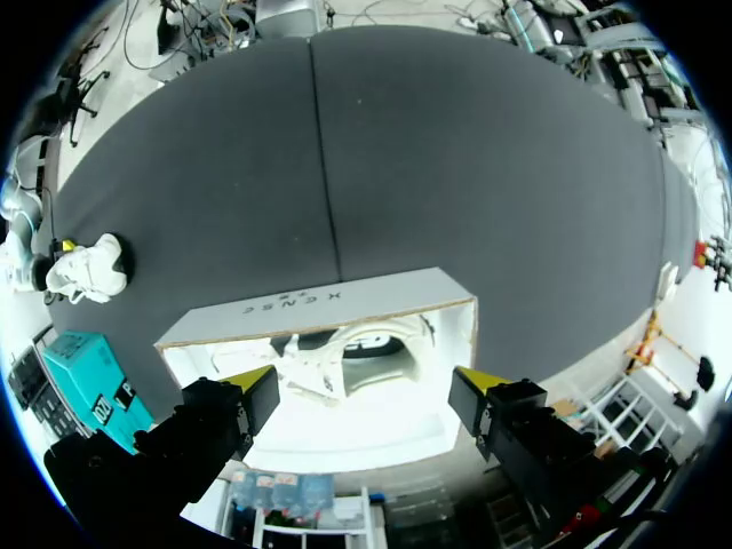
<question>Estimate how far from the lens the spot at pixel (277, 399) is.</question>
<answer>10.4cm.</answer>
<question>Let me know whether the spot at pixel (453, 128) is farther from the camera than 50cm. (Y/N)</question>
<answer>N</answer>
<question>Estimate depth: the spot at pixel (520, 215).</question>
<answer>It's roughly 29.4cm from the lens.</answer>
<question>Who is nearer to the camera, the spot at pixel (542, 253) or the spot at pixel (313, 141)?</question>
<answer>The spot at pixel (313, 141), by the look of it.</answer>
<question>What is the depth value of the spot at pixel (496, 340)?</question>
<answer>It's roughly 36.1cm from the lens.</answer>
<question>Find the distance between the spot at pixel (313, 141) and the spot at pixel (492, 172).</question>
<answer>It's about 23.4cm.</answer>
